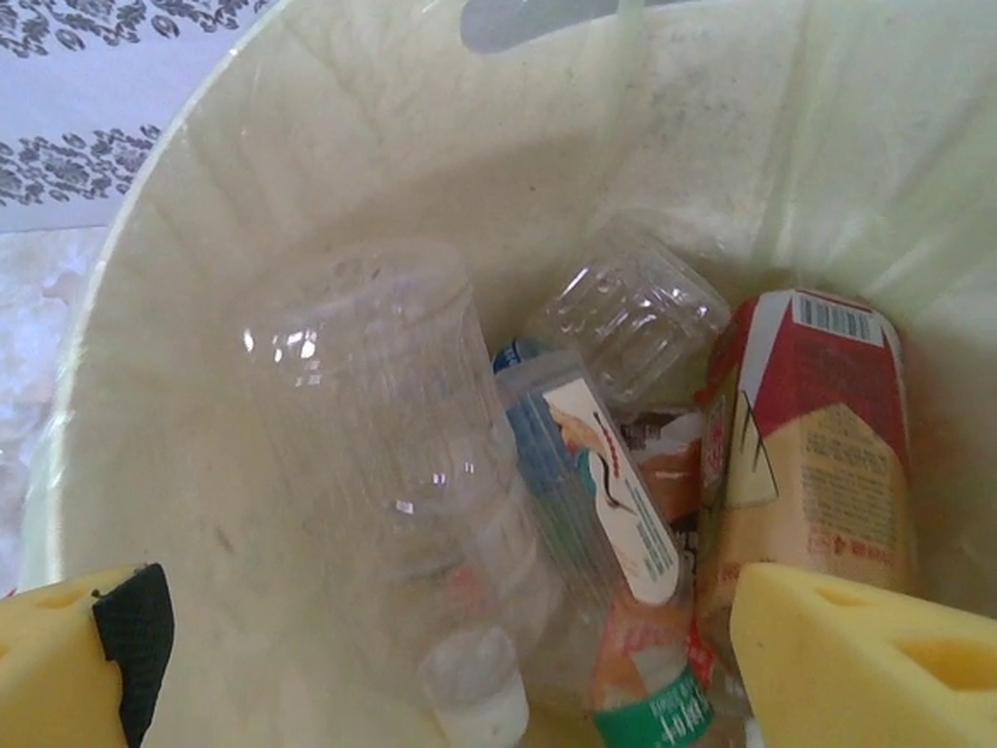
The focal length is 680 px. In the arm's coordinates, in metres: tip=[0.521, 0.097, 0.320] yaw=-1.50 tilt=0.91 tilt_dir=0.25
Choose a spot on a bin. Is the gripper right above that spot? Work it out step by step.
Bin: at (793, 124)
Spot straight below the gripper: (548, 632)
Gap right in the image ≈ 0.098 m
Gap up in the image ≈ 0.155 m
Image right, in the arm's axes = (cos(yaw), sin(yaw)) = (cos(-1.50), sin(-1.50)) = (0.071, -0.997)
Image up, in the arm's axes = (-sin(yaw), cos(yaw)) = (0.997, 0.071)
Move = gap right × image right + gap up × image up = 0.098 × (0.071, -0.997) + 0.155 × (0.997, 0.071) = (0.161, -0.087) m
New position = tip + move = (0.521, 0.097) + (0.161, -0.087) = (0.682, 0.010) m
Distance to move = √(0.161² + (-0.087)²) = 0.183 m
Lined up (within 0.02 m)? 0.183 ≥ 0.02, so no
